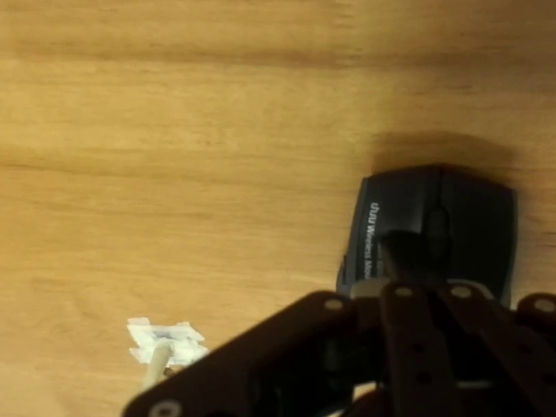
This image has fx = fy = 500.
the spot at column 511, row 108 z-depth	16.2 cm
the black mouse located at column 483, row 232 distance from the spot at column 166, row 157	12.2 cm
nearer the camera, the spot at column 96, row 248 or the black mouse located at column 483, row 232	the black mouse located at column 483, row 232
viewer distance to the spot at column 166, row 157	20.3 cm
